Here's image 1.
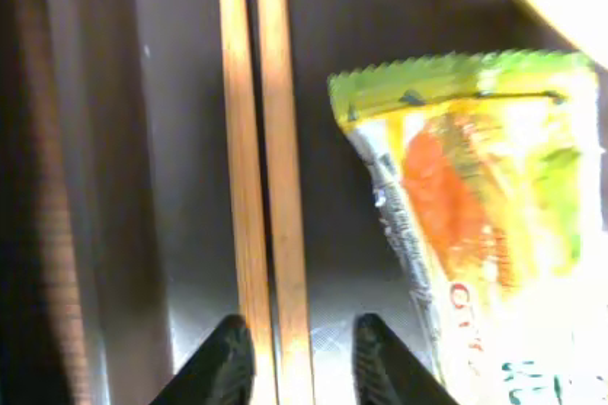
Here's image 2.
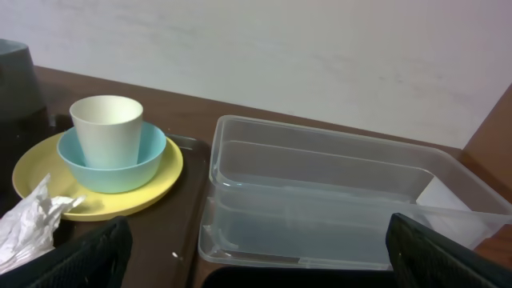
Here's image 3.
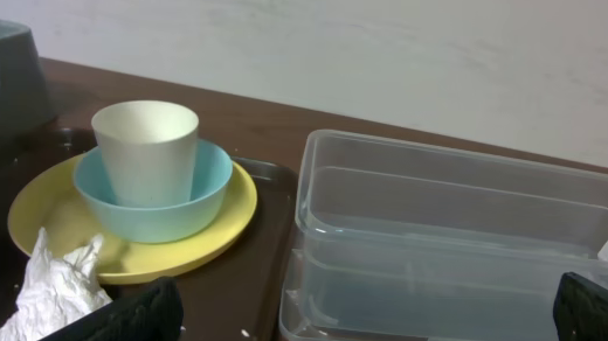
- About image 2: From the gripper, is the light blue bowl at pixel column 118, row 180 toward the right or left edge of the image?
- Left
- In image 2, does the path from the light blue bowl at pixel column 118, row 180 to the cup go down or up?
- Up
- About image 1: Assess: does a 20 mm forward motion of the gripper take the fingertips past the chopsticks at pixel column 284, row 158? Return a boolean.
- False
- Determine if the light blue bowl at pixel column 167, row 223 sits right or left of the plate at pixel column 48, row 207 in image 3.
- Right
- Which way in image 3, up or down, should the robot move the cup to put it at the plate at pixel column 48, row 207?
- Down
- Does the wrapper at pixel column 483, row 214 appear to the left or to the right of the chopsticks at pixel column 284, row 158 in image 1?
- Right
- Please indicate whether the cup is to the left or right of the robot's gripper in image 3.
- Left
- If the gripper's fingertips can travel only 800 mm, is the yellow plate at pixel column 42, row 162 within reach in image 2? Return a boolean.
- True
